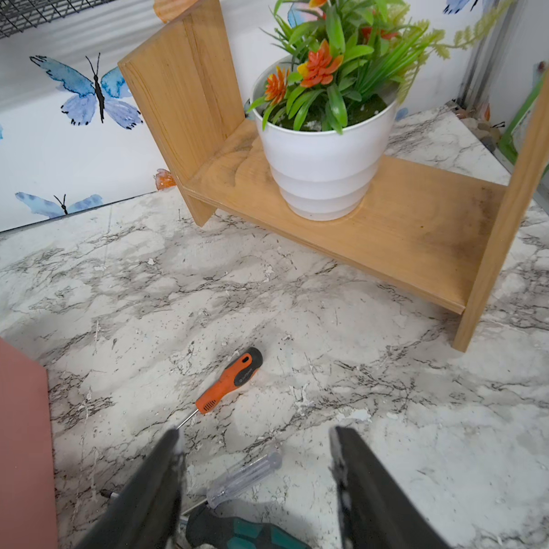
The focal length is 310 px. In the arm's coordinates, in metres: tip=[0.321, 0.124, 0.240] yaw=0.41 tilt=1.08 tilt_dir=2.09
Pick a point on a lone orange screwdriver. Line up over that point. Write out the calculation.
Lone orange screwdriver: at (230, 379)
Where the gripper would land: (301, 486)
Error right in the picture ≈ -0.064 m
Error up in the picture ≈ 0.087 m
Picture right, in the arm's axes = (cos(yaw), sin(yaw)) = (cos(0.41), sin(0.41)) = (0.917, 0.399)
Picture up, in the arm's axes = (-sin(yaw), cos(yaw)) = (-0.399, 0.917)
Move = error right * picture right + error up * picture up = -0.064 * (0.917, 0.399) + 0.087 * (-0.399, 0.917) = (-0.093, 0.054) m
Goal = tip + move = (0.321, 0.124) + (-0.093, 0.054) = (0.228, 0.178) m
Distance to move = sqrt((-0.093)^2 + 0.054^2) = 0.108 m
Lined up before the move (within 0.02 m)? 0.108 >= 0.02, so no
